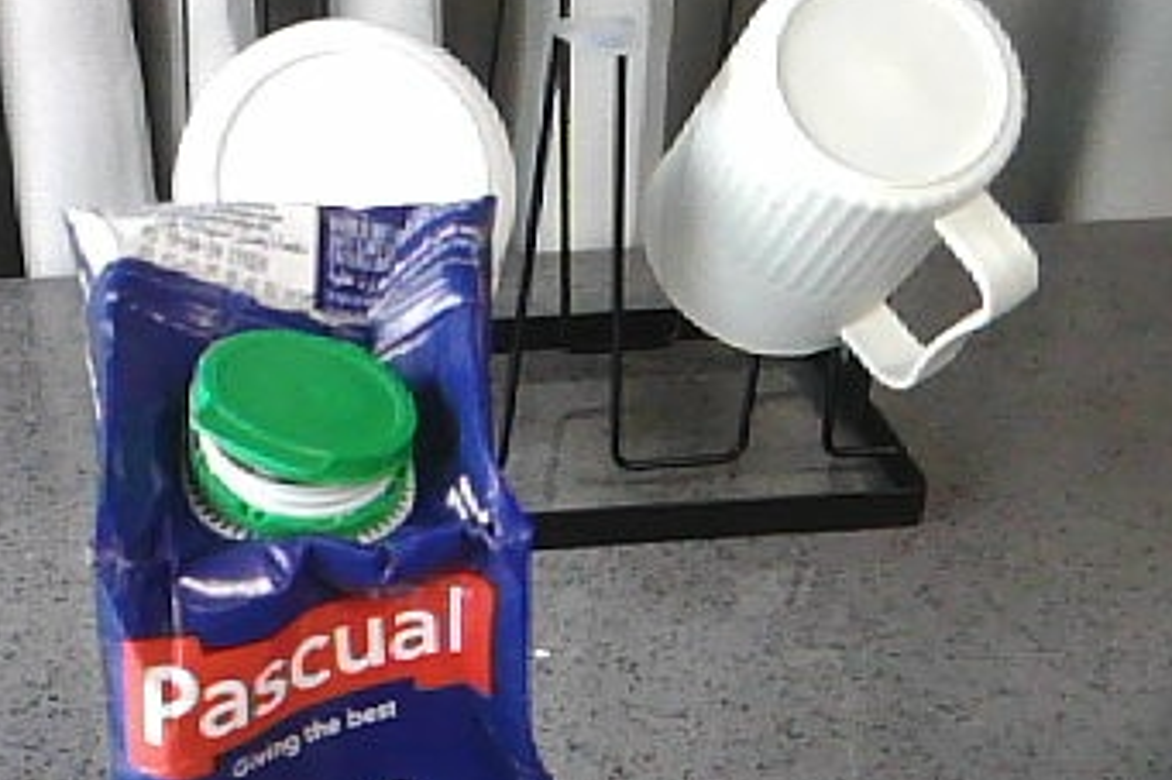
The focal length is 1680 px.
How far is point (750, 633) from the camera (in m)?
0.481
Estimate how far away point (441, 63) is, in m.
0.415
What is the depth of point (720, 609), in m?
0.490
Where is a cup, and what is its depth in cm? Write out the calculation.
Location: (843, 146)
Edges: (766, 353), (986, 8)
Apparent span = sqrt((986 - 766)^2 + (353 - 8)^2) = 409 px
Actual span ≈ 11.2 cm
Distance from the camera = focal length * actual span / apparent span = 1680 * 11.2 / 409 = 46.0 cm
